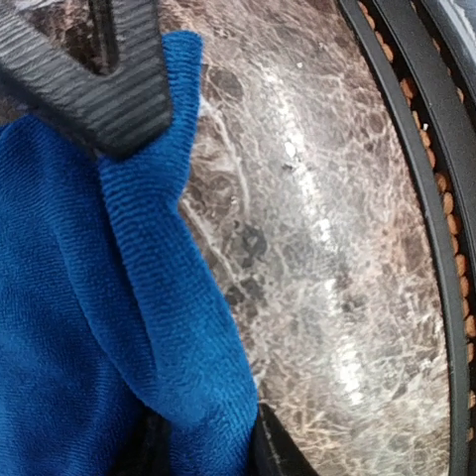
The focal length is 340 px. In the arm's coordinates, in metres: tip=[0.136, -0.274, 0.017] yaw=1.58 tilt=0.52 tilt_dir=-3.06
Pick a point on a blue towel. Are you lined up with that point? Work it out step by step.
Blue towel: pixel (58, 302)
Going straight down, the gripper lands at: (209, 419)
Gap right in the picture ≈ -0.046 m
Gap up in the picture ≈ 0.035 m
Picture right, in the arm's axes = (cos(yaw), sin(yaw)) = (cos(1.58), sin(1.58)) = (-0.009, 1.000)
Picture up, in the arm's axes = (-sin(yaw), cos(yaw)) = (-1.000, -0.009)
Move = gap right * picture right + gap up * picture up = -0.046 * (-0.009, 1.000) + 0.035 * (-1.000, -0.009) = (-0.035, -0.046) m
Target = tip + move = (0.136, -0.274) + (-0.035, -0.046) = (0.101, -0.320) m
Length of the move = sqrt((-0.035)^2 + (-0.046)^2) = 0.058 m
Lined up (within 0.02 m)? 0.058 >= 0.02, so no
